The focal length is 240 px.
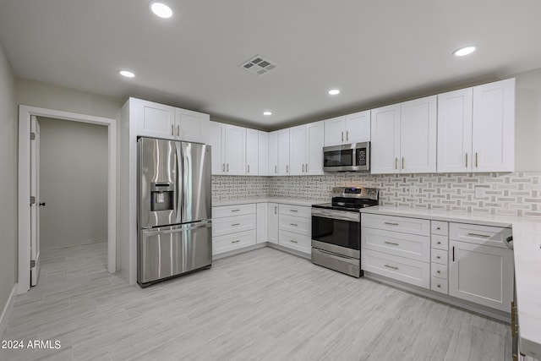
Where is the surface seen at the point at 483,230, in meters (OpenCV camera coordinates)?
(2.01, 0.47, 2.24)

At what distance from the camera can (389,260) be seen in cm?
288

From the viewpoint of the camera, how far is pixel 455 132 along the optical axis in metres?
2.70

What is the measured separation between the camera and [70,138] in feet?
14.7

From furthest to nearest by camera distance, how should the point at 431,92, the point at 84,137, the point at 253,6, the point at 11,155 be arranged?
the point at 84,137
the point at 431,92
the point at 11,155
the point at 253,6

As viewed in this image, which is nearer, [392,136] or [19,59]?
[19,59]

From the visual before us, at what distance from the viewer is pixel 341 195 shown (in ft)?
12.9

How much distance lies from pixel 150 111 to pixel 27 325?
96.6 inches

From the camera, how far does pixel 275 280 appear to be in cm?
308

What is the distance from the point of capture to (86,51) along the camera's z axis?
2.13 meters

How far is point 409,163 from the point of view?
3.04 m

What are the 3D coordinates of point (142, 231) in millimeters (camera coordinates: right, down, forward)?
(-1555, 616, 2883)

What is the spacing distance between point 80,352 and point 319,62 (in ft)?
10.3

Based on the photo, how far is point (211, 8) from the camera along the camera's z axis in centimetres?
160

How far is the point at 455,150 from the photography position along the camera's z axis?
2.70 meters

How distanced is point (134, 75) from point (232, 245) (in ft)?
9.08

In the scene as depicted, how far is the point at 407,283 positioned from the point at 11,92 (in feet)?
15.6

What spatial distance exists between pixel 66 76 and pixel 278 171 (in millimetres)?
3334

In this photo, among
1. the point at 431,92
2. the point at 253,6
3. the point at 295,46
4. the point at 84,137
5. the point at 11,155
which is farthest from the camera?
the point at 84,137

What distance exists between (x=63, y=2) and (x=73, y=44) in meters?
0.57

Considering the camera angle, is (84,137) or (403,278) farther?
(84,137)

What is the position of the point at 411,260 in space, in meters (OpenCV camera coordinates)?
(1.61, 0.92, 2.71)

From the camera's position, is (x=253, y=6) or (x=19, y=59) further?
(x=19, y=59)
